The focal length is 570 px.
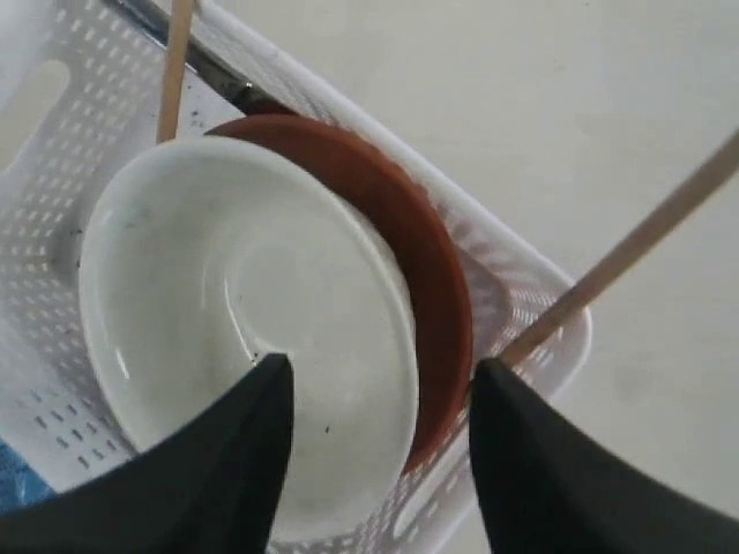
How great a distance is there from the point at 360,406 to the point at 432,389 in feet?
0.09

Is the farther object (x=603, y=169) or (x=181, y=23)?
(x=603, y=169)

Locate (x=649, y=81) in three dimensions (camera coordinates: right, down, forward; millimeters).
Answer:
(118, -73, 240)

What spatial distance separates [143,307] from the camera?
0.677 ft

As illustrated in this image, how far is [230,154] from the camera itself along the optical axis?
0.532ft

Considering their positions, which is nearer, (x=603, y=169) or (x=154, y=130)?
(x=603, y=169)

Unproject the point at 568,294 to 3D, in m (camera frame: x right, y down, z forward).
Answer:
(0.055, 0.011, 0.158)

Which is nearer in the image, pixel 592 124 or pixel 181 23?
pixel 181 23

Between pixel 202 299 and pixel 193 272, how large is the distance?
1.2 cm

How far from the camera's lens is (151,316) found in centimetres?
20.9

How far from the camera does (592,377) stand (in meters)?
0.24

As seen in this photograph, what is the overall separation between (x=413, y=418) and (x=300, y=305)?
0.07m

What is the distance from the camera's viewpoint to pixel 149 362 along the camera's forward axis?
0.21 m

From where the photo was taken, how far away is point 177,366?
21.4cm

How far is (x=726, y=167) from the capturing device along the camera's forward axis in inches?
9.22

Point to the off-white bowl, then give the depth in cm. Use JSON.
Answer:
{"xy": [232, 300], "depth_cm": 22.6}

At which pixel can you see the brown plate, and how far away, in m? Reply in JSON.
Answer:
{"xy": [404, 221], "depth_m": 0.190}

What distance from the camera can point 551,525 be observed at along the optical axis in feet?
0.24

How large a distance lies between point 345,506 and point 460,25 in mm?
200
